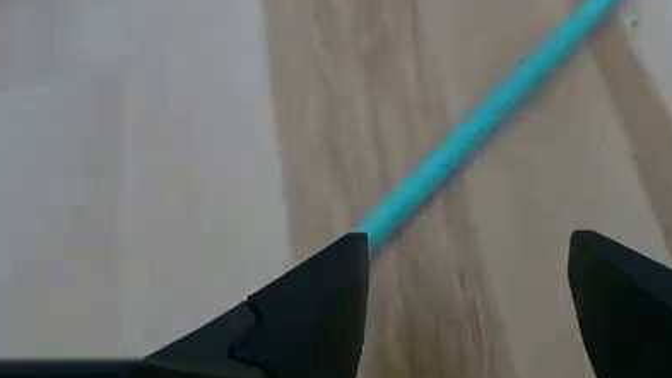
Q: Which sits closer to the camera, pixel (378, 247) or pixel (26, 50), in this frame?
A: pixel (378, 247)
Q: Which sits closer to the camera, pixel (262, 218) or pixel (486, 341), in this frame?
A: pixel (486, 341)
Q: Work out how far pixel (541, 363) is from the camera's viewpoint. In millimeters, please. A rough figure will do.
A: 122
Q: Could you estimate how far pixel (549, 281) is from the camera (millimeters)? A rough figure will do.
A: 127
